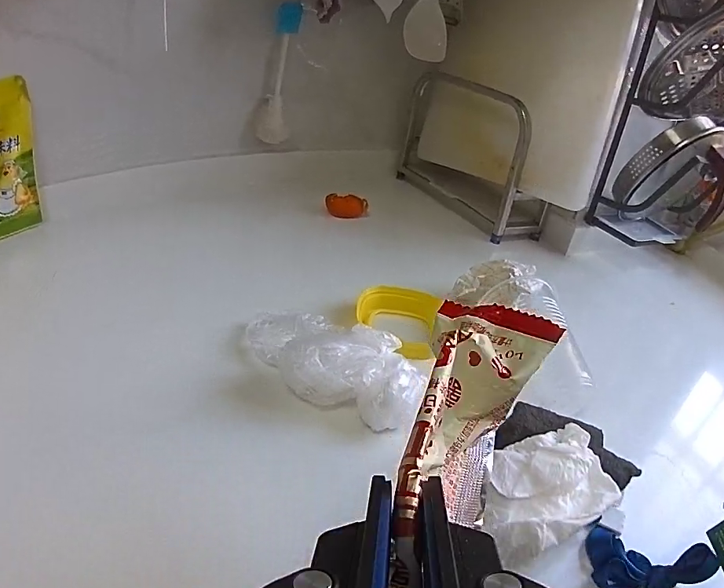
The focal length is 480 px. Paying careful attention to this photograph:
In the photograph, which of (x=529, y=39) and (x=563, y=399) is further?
(x=529, y=39)

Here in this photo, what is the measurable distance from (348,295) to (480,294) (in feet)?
0.360

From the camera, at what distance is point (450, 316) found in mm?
150

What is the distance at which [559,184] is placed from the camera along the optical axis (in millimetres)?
463

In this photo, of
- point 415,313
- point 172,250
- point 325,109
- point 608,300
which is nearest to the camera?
point 415,313

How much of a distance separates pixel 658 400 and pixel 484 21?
49.2 centimetres

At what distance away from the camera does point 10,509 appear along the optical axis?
0.190m

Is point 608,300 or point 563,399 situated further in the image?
point 608,300

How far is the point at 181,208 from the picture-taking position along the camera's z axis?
51.9 cm

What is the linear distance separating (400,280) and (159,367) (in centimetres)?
22.6

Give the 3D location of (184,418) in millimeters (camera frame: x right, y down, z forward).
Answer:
(-107, 71, 266)

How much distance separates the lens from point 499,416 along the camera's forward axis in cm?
14.2

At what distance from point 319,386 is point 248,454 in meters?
0.056

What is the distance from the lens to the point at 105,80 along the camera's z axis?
1.468 ft

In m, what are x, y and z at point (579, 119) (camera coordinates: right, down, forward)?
(0.214, -0.186, 0.435)

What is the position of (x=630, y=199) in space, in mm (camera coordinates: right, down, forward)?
(312, -122, 500)

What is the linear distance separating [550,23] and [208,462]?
1.774 ft

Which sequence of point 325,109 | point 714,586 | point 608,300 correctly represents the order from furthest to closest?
1. point 325,109
2. point 608,300
3. point 714,586

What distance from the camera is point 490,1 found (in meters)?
0.529

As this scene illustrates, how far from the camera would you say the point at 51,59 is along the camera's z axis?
39.9 cm

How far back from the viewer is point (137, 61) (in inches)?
17.96

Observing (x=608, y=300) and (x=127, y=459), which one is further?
(x=608, y=300)
